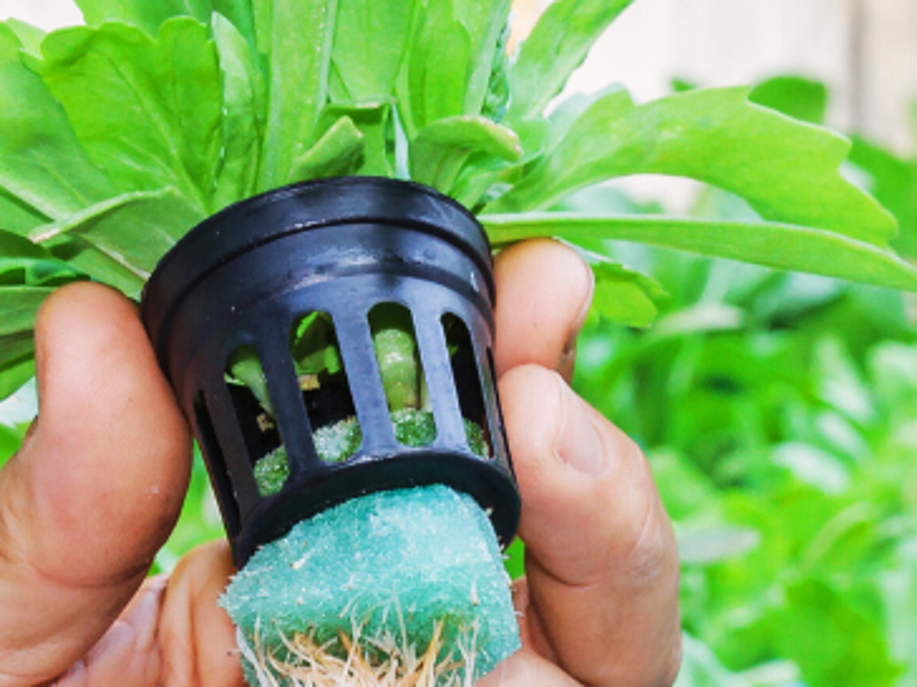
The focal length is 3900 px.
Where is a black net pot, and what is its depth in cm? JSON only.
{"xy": [333, 353], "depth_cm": 55.5}
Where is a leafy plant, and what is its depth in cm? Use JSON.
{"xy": [233, 28], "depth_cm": 59.1}
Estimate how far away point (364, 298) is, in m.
0.542
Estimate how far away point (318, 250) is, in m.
0.544
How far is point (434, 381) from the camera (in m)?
0.544
